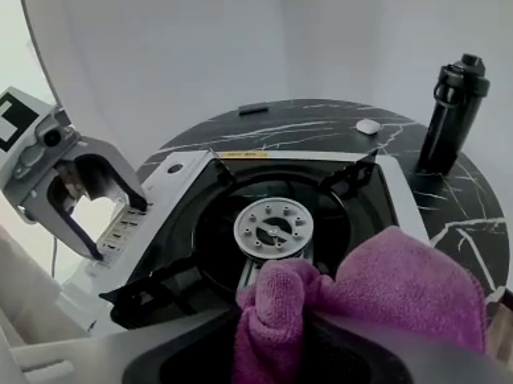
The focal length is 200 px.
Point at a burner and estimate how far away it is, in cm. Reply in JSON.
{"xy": [273, 228], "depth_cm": 17.8}
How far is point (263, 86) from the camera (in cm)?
97.6
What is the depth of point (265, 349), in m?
0.084
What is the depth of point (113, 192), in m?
0.201
